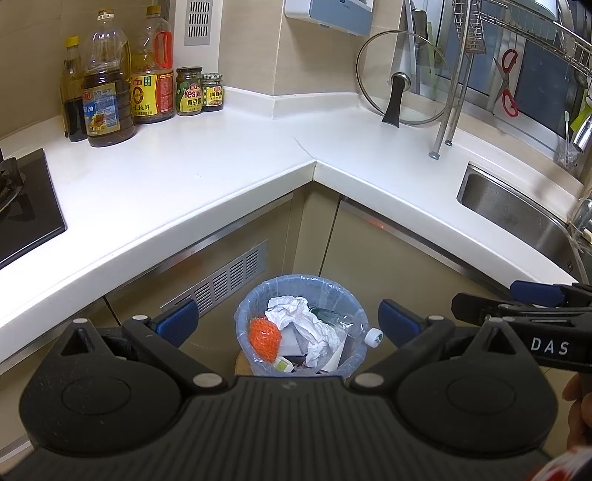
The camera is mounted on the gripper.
From the camera's viewpoint, the farther of the spot at pixel column 237, row 84 and the spot at pixel column 460, row 349 is the spot at pixel column 237, row 84.
Measured from the camera, the closer of the spot at pixel column 170, row 161 and the spot at pixel column 470, row 429 is the spot at pixel column 470, row 429.
Measured from the camera, the spot at pixel column 417, row 279 is 43.7 cm away.
The estimated depth of the spot at pixel column 258, row 108 from the camera is 62.4 cm.
